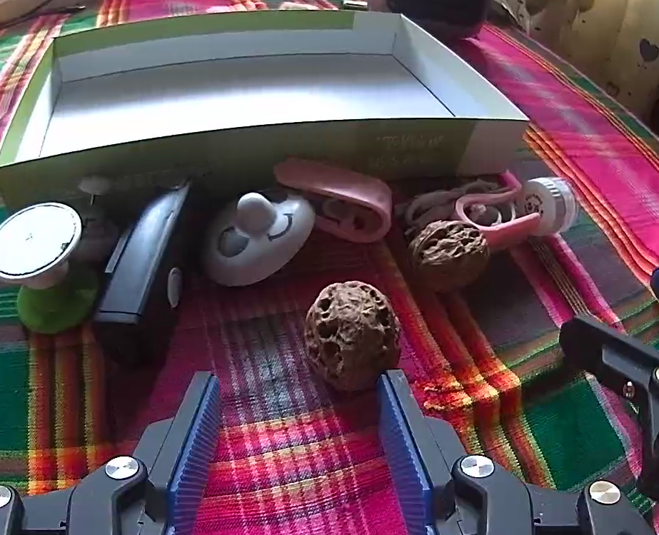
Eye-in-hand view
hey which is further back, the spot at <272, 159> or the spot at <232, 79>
spot at <232, 79>
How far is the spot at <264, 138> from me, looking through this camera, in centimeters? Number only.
15.7
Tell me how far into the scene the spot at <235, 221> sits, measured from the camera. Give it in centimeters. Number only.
14.6
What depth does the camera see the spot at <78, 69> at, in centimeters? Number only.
22.8
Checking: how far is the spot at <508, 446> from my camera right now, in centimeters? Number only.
12.7
